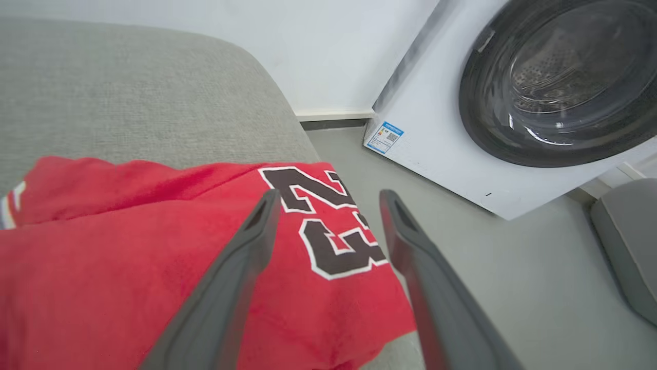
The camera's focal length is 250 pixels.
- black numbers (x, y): x=323, y=230
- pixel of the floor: x=513, y=272
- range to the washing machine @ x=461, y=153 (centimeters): 77.6
